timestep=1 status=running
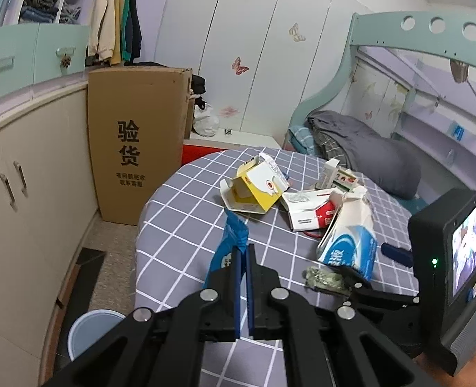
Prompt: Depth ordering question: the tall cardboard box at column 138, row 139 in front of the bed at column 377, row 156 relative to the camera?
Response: Yep.

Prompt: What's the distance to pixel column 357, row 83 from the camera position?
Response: 1.422 m.

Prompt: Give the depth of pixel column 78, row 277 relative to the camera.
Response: 0.741 m.

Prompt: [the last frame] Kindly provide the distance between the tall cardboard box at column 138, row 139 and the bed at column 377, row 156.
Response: 1.321 m.

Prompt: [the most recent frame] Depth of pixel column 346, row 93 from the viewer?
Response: 1.472 m.

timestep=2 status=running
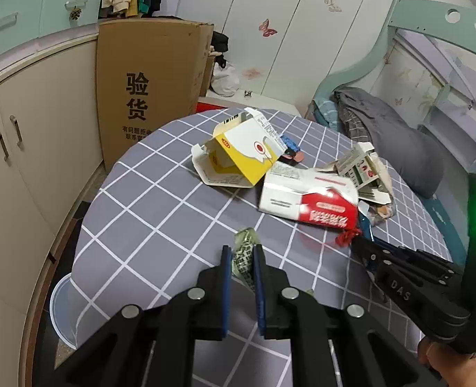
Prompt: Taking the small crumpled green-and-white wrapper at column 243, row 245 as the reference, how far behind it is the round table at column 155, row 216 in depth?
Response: 0.035 m.

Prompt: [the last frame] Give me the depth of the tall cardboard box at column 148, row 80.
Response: 0.710 m.

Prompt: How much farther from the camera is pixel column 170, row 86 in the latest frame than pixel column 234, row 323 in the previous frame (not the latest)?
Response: 0.675 m.

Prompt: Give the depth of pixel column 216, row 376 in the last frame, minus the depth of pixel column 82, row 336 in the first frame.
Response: -0.302 m.

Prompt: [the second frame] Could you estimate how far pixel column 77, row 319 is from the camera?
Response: 0.091 m.

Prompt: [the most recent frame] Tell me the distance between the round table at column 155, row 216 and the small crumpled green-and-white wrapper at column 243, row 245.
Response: 0.081 m.

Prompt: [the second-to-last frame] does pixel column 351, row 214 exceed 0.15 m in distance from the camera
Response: Yep.

